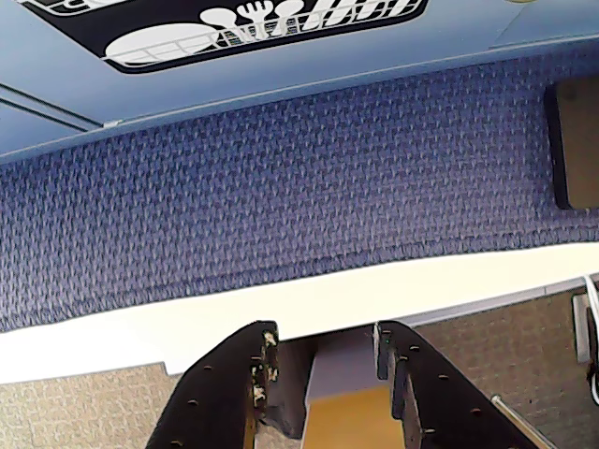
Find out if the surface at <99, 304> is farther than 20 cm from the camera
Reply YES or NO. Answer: YES
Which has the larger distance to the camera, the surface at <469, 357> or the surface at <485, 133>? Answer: the surface at <469, 357>
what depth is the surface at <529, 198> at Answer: 33.6 cm
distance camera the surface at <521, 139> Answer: 33.2 cm
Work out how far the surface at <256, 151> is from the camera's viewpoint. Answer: 33.5 cm
